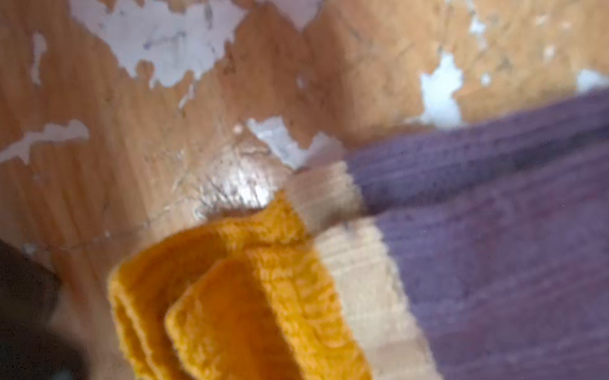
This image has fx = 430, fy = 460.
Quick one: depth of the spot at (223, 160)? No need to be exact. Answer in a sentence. Seen from the camera, the spot at (223, 160) lies at a depth of 9 centimetres.
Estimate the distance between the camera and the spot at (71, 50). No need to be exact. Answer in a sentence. The estimated depth of the spot at (71, 50) from the camera is 9 centimetres.
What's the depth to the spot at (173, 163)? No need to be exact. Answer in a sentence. The camera is separated from the spot at (173, 163) by 9 centimetres.
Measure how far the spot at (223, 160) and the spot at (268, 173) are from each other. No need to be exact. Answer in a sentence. Measured in 3D, the distance from the spot at (223, 160) to the spot at (268, 173) is 1 centimetre.
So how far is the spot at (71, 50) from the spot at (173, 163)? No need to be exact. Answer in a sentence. The distance separating the spot at (71, 50) and the spot at (173, 163) is roughly 3 centimetres.
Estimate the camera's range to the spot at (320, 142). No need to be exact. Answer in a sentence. From the lens, the spot at (320, 142) is about 8 centimetres away.
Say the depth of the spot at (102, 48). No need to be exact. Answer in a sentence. From the lens, the spot at (102, 48) is about 9 centimetres away.
